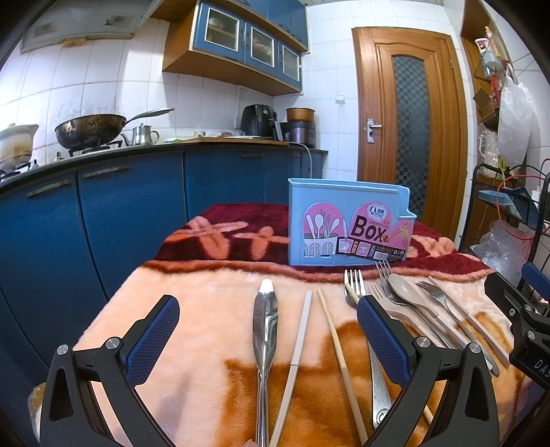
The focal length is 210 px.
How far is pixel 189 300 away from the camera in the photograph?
0.661 feet

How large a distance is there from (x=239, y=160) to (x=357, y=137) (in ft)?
3.391

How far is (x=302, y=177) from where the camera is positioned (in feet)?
4.556

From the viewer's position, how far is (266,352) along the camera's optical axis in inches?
5.54

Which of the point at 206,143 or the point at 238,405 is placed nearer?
the point at 238,405

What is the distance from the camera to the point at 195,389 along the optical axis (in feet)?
0.361

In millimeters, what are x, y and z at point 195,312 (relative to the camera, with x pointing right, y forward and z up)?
(-72, 186, -73)

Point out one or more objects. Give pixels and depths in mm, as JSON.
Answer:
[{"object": "wooden chopstick", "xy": [339, 358], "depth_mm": 134}, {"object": "steel fork", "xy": [356, 285], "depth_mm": 217}, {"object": "blanket-covered worktop", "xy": [193, 330], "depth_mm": 163}, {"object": "steel butter knife", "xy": [265, 330], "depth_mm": 162}, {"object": "pale chopstick", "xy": [297, 347], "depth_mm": 147}]

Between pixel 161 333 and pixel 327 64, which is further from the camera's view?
pixel 327 64

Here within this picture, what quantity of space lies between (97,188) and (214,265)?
0.495 m

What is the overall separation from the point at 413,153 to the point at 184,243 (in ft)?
5.009

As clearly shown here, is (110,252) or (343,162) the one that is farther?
(343,162)

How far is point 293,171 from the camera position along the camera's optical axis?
1283 mm

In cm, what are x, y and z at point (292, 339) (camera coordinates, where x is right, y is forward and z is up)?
(1.8, 15.9, -8.5)

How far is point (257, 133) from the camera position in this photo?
4.023 ft

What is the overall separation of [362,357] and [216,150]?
82.8 cm

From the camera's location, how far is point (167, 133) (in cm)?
103.2

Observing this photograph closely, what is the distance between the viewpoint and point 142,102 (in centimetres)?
83.8
